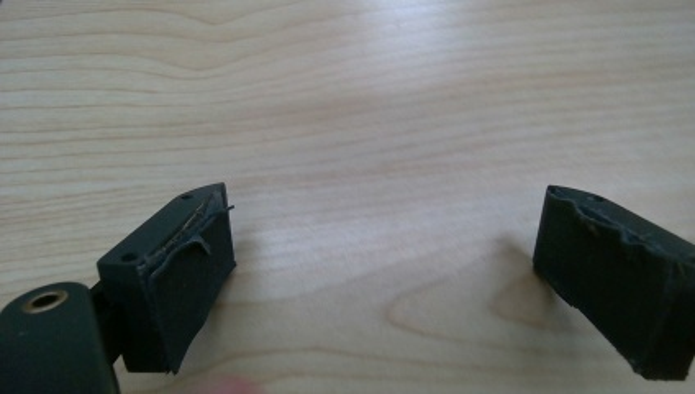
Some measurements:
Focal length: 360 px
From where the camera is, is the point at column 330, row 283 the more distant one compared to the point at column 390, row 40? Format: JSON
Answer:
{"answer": false}
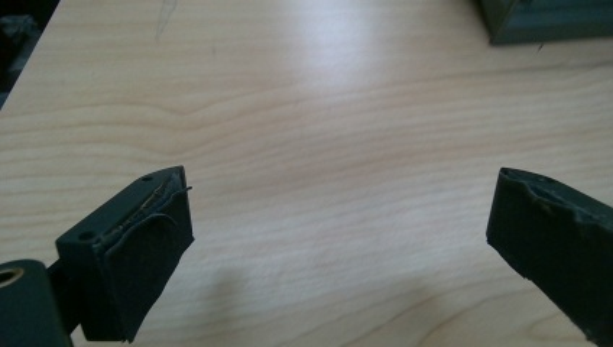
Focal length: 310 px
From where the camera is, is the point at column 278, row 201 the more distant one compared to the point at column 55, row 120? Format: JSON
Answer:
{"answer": false}
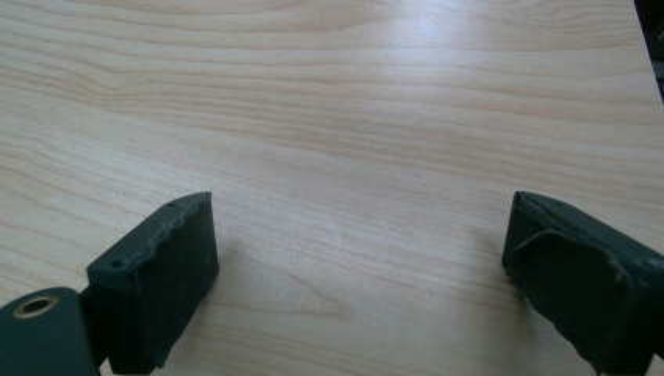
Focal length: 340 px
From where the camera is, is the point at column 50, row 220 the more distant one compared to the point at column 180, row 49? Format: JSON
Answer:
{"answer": false}
